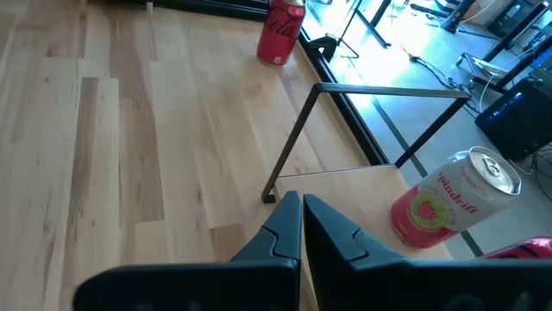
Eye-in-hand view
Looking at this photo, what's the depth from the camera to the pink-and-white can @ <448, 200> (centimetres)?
27.0cm

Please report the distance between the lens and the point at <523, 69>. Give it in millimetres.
2833mm

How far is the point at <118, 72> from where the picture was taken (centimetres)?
41.2cm

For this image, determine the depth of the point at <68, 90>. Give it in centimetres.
36.6cm

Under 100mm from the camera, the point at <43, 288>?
Nope

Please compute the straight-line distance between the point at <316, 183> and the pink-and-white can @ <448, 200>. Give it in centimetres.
14.2cm

